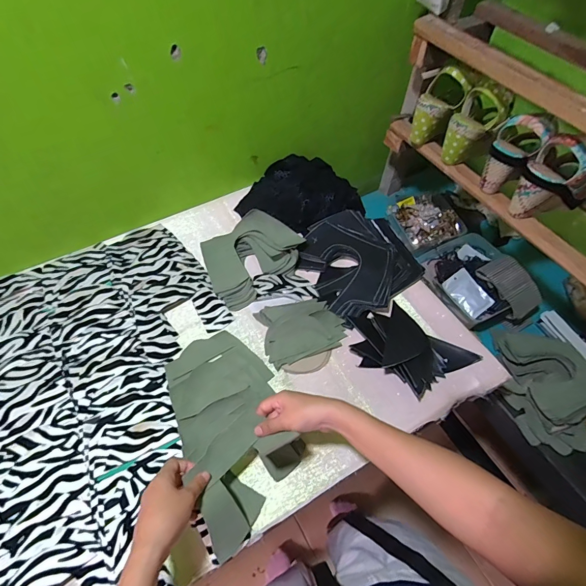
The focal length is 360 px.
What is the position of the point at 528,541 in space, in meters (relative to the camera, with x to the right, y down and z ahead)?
(0.191, 0.201, 0.294)

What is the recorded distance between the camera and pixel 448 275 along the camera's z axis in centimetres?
82.4

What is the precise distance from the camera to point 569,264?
1.999 feet

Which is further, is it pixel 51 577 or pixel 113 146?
pixel 113 146

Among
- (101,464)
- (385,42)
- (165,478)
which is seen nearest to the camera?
(165,478)

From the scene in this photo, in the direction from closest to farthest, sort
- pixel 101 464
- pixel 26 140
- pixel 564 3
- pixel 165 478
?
pixel 165 478 → pixel 101 464 → pixel 26 140 → pixel 564 3

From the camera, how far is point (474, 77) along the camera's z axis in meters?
0.663

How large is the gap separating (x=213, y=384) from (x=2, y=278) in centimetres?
46.3

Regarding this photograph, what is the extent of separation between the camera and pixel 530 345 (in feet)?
2.517

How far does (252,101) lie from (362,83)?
279 millimetres

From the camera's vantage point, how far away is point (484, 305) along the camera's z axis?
2.522 ft

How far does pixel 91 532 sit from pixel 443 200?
0.983 meters

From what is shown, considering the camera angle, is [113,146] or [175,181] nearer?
[113,146]

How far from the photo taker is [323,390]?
606 millimetres

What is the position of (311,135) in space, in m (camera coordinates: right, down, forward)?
(0.042, -0.358, 0.823)

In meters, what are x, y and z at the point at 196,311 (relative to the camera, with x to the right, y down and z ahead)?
(-0.176, 0.033, 0.661)

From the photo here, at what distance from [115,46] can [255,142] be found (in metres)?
0.304

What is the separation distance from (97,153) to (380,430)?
0.638 meters

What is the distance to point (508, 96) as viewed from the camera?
25.27 inches

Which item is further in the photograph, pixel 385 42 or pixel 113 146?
pixel 385 42

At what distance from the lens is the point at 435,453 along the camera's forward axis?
1.268 feet

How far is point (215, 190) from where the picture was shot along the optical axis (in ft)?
2.701

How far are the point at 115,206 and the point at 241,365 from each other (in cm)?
43.4
